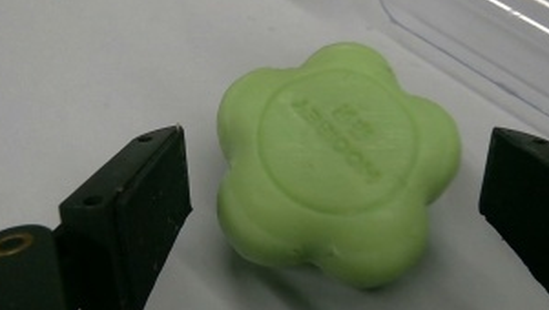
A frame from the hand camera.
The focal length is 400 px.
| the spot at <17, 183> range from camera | 13 cm |
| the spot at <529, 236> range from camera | 8 cm |
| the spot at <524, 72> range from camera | 14 cm |
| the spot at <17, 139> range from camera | 14 cm |
